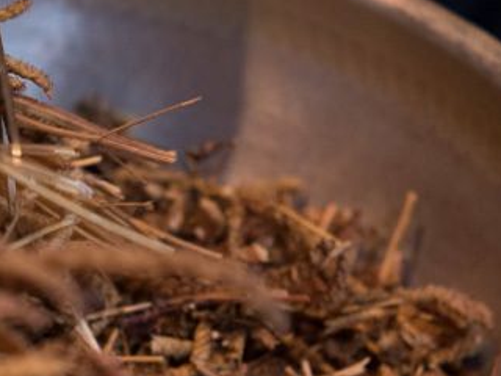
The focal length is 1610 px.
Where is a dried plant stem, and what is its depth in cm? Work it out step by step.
Location: (395, 243)
Endpoints: (384, 282), (410, 191)
Span in pixels = √((410 - 384)² + (282 - 191)²) = 95 px
Physical span ≈ 2.9 cm
Depth = focal length · physical span / span in pixels = 1610 · 2.9 / 95 = 49.1 cm
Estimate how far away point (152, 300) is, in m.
0.467
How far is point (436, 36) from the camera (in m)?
0.491
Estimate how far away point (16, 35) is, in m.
0.543
